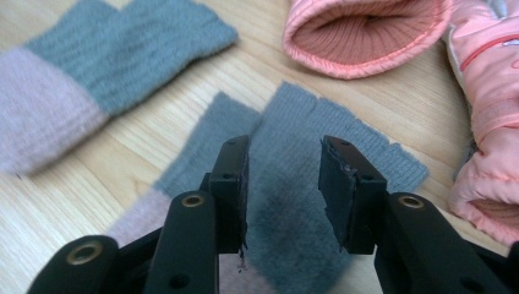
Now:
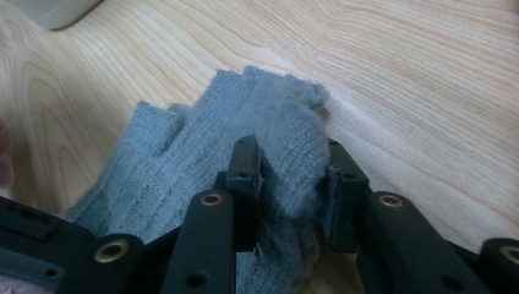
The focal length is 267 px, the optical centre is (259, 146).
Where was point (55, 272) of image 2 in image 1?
moved
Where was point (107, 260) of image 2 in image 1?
on the gripper
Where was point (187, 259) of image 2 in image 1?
on the gripper
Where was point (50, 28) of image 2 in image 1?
out of view
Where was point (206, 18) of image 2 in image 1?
out of view
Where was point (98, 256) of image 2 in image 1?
on the gripper
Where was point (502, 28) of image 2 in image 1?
out of view
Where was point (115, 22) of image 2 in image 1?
out of view
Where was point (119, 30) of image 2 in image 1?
out of view
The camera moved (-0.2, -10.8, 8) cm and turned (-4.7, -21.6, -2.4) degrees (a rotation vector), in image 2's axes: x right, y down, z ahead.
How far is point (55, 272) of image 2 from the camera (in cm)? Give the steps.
In image 1: it moved, so can't triangulate
Estimated depth ≈ 8.6 cm
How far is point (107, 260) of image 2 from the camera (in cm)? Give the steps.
In image 1: it moves with the camera, so can't triangulate
Estimated depth ≈ 5.3 cm
